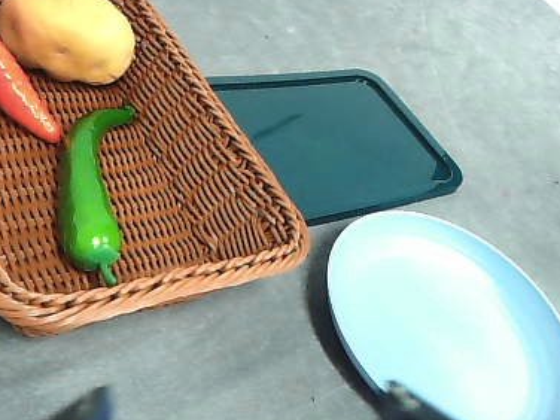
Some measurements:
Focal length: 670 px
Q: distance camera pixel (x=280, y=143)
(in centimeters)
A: Approximately 55.6 cm
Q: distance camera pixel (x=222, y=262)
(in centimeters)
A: Approximately 36.0 cm
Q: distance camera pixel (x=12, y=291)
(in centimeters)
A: Approximately 29.4 cm
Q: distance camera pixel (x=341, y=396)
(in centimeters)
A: Approximately 41.0 cm
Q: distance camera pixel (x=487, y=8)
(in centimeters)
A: Approximately 95.8 cm
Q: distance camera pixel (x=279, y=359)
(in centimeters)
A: Approximately 41.0 cm
